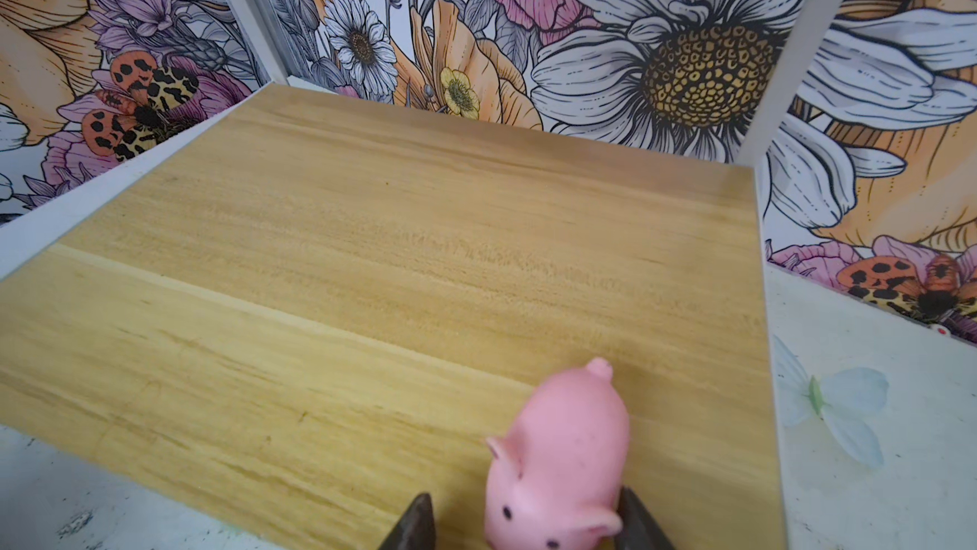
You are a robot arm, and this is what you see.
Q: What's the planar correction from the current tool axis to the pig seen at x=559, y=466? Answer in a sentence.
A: I'd say 1 cm to the right and 2 cm up.
